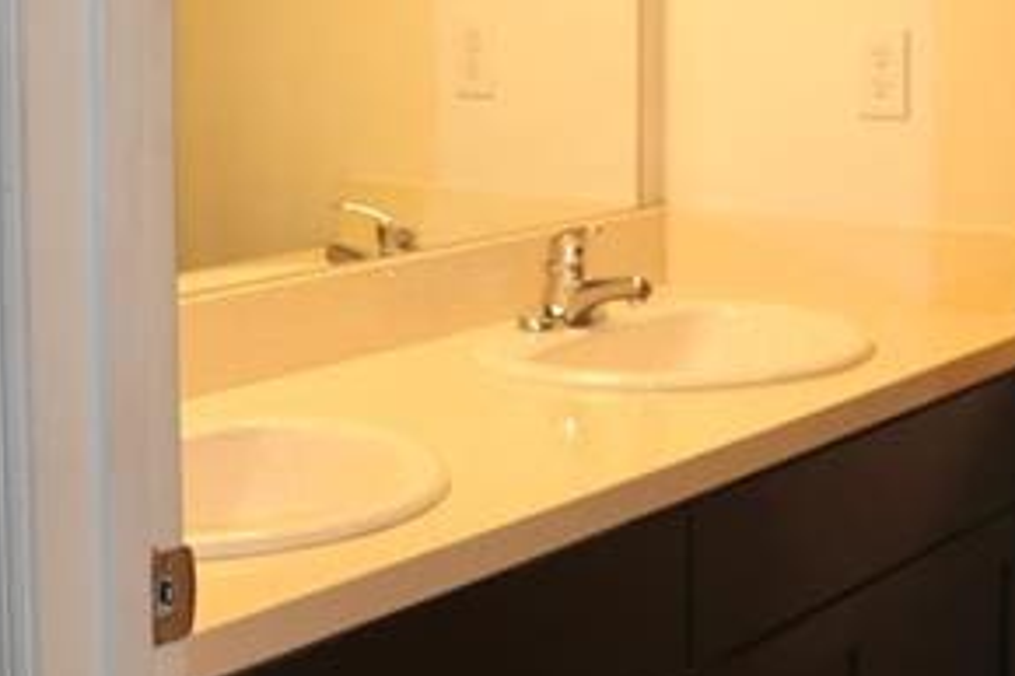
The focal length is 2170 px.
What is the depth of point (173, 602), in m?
1.200
